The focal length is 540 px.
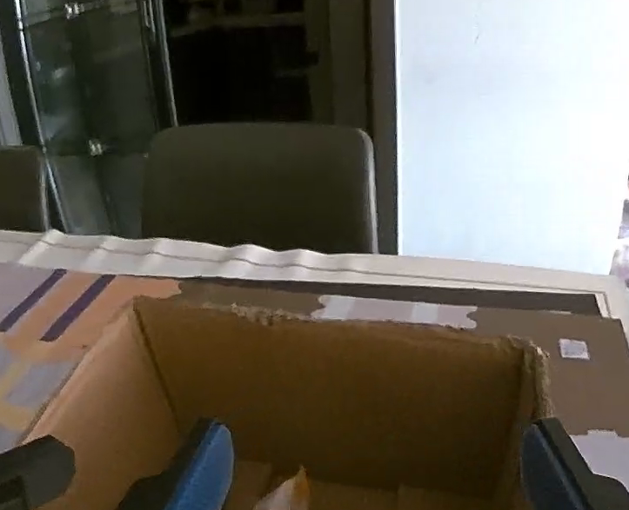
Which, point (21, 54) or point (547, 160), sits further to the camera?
point (21, 54)

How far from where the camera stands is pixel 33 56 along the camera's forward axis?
1.711 meters

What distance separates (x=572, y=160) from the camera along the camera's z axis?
1.204 m

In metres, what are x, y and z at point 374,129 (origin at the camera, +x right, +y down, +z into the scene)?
(0.149, -0.321, 1.343)

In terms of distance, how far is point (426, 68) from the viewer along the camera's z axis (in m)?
1.209

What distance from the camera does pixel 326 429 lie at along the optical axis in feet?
1.039

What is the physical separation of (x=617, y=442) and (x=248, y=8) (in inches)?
64.79

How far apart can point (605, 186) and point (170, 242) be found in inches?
41.83

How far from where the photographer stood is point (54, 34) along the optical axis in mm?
1637

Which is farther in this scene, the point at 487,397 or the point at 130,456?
the point at 130,456

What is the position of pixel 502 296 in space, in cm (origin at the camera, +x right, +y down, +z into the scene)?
(19.5, 4.3, 53.3)

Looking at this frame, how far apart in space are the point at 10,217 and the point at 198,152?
381 mm

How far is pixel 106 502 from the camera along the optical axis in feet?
0.893

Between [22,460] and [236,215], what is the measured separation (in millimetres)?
670

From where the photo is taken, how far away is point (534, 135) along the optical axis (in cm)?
120.8

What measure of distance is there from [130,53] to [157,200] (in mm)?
1025

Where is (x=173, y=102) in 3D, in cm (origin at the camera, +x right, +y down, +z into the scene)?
(-45.2, -48.2, 161.2)

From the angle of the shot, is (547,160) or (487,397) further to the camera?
(547,160)

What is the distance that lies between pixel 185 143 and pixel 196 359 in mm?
546

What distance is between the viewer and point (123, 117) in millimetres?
1722

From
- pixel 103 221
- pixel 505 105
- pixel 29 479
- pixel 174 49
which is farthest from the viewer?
pixel 103 221

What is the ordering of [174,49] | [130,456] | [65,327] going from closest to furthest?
[130,456] → [65,327] → [174,49]

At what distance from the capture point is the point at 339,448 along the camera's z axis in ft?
1.062
